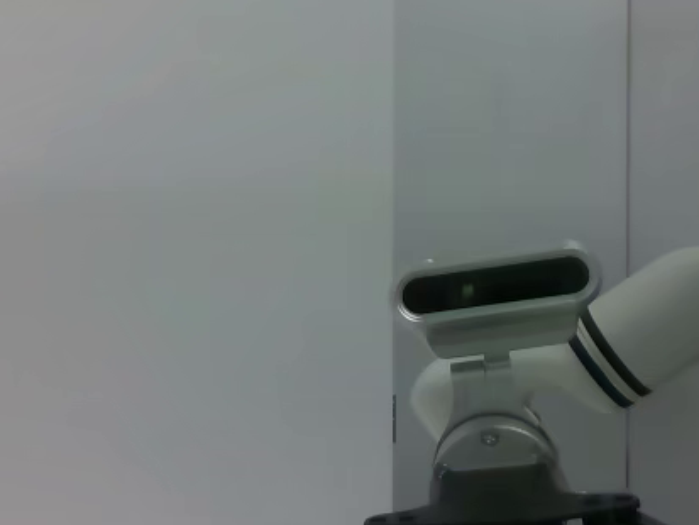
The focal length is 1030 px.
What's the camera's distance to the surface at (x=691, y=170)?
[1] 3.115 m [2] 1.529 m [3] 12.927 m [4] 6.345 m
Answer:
[2] 1.529 m
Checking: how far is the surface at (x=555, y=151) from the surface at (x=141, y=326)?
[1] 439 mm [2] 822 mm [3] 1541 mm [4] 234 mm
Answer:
[2] 822 mm
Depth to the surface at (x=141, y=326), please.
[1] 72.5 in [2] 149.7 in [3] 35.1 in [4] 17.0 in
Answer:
[3] 35.1 in
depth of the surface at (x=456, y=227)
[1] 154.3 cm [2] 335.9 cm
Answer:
[1] 154.3 cm
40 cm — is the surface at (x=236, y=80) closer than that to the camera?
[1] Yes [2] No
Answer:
[2] No
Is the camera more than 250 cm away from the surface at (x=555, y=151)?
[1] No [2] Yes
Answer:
[1] No
